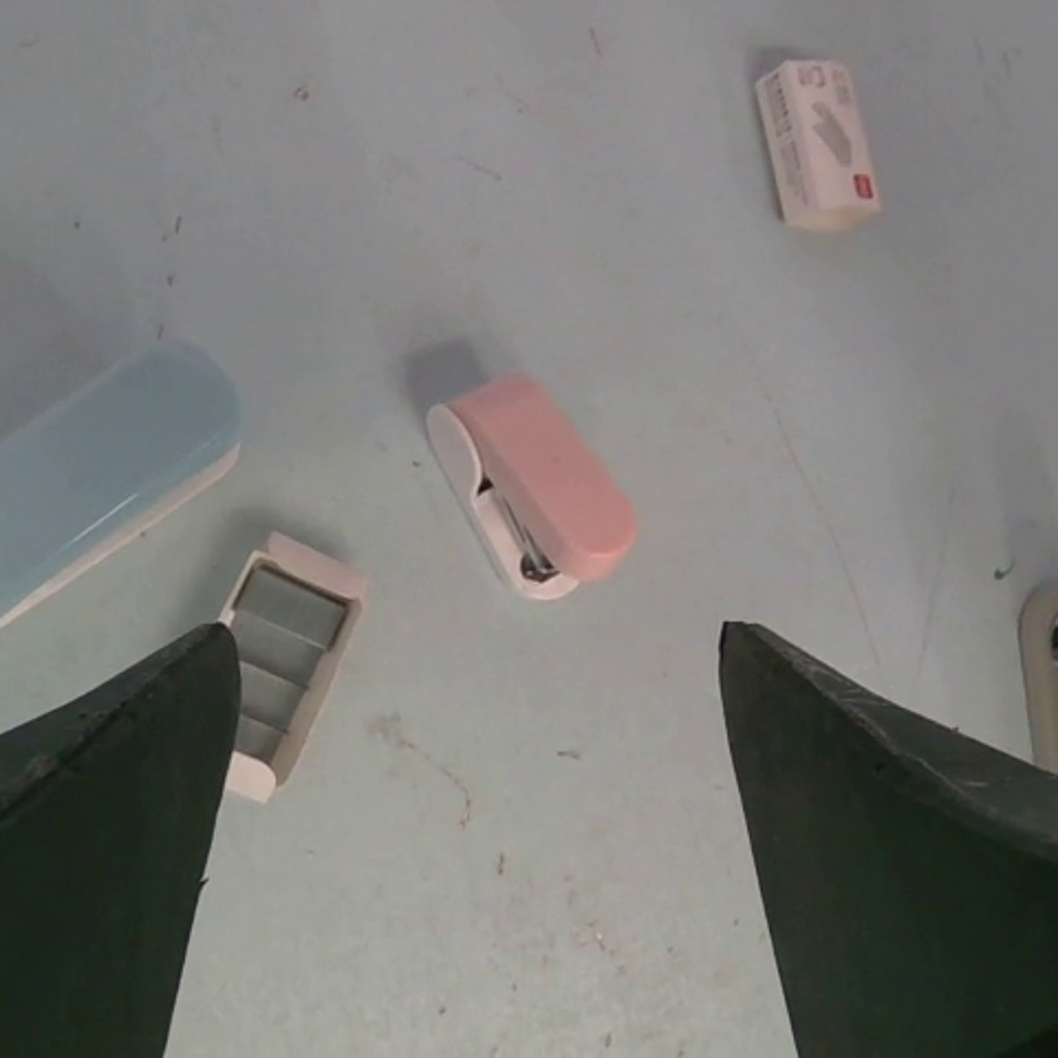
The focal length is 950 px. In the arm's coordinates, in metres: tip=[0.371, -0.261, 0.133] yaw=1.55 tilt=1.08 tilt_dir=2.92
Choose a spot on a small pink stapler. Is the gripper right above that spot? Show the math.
Small pink stapler: at (543, 501)
Where the gripper would land: (338, 662)
Gap right in the picture ≈ 0.045 m
Gap up in the picture ≈ 0.040 m
Picture right, in the arm's axes = (cos(yaw), sin(yaw)) = (cos(1.55), sin(1.55)) = (0.021, 1.000)
Picture up, in the arm's axes = (-sin(yaw), cos(yaw)) = (-1.000, 0.021)
Move = gap right × picture right + gap up × picture up = 0.045 × (0.021, 1.000) + 0.040 × (-1.000, 0.021) = (-0.039, 0.046) m
Target = tip + move = (0.371, -0.261) + (-0.039, 0.046) = (0.332, -0.215) m
Distance to move = √((-0.039)² + 0.046²) = 0.060 m
Lined up (within 0.02 m)? 0.060 ≥ 0.02, so no
